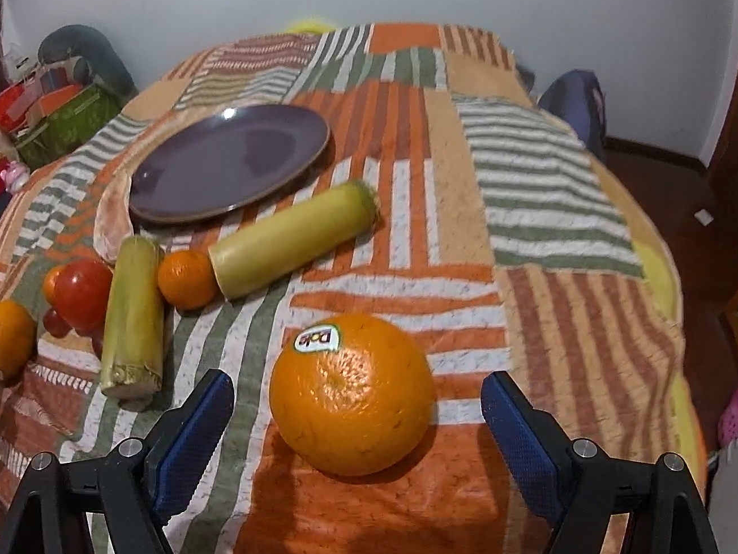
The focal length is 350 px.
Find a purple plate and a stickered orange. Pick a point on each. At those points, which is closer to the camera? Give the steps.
Purple plate: at (241, 154), depth ≈ 29.8 cm
Stickered orange: at (351, 391), depth ≈ 11.7 cm
Comparison: 11.7 < 29.8
Answer: stickered orange
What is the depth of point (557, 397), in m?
0.13
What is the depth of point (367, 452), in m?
0.11
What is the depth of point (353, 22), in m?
1.07
